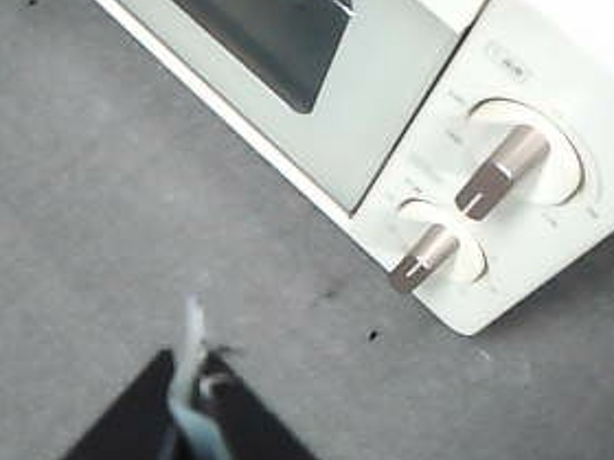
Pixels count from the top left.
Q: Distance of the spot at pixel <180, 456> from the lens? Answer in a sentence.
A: The camera sees the spot at pixel <180, 456> at a depth of 11.4 cm.
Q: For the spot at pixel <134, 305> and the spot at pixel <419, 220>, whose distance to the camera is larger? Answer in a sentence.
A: Of the two, the spot at pixel <134, 305> and the spot at pixel <419, 220>, the farther is the spot at pixel <134, 305>.
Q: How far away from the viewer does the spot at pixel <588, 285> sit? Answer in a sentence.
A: The distance between the lens and the spot at pixel <588, 285> is 45.1 cm.
